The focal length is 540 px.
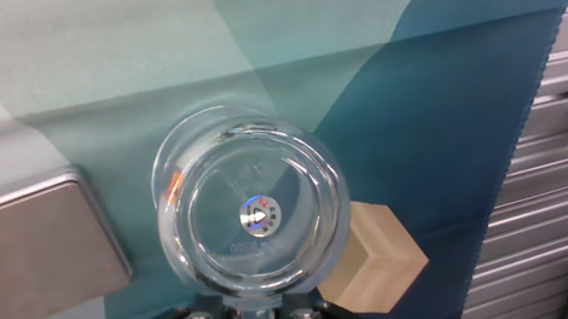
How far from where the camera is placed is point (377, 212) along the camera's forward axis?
1.426 feet

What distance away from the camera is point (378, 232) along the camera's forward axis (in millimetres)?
410

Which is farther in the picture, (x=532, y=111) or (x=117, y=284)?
(x=532, y=111)

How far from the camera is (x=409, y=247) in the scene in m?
0.411

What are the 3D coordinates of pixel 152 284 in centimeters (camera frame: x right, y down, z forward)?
(-9.8, 9.4, 40.7)

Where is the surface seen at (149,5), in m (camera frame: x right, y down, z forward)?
(-0.069, -0.078, 0.275)

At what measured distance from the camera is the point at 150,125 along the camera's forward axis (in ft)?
1.046

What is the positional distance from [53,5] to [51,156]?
0.090 m

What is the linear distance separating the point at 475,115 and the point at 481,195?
10.0cm

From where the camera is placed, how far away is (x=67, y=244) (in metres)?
0.333

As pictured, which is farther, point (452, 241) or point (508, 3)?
point (452, 241)

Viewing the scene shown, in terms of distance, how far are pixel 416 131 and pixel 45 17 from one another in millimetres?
265

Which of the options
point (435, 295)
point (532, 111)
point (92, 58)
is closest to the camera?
point (92, 58)

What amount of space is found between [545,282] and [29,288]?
0.570 meters

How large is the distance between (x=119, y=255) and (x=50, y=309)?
59mm

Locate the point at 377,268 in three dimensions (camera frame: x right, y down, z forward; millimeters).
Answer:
(66, 77, 391)

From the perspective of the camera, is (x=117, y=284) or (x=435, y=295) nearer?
(x=117, y=284)

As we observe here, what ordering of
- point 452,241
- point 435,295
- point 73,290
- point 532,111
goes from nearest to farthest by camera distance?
point 73,290, point 532,111, point 452,241, point 435,295

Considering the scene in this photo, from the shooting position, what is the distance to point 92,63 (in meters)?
0.282

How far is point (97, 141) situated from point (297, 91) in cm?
12.6

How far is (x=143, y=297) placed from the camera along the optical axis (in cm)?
41.1

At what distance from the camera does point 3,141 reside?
0.950ft

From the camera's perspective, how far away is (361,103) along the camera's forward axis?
371 mm
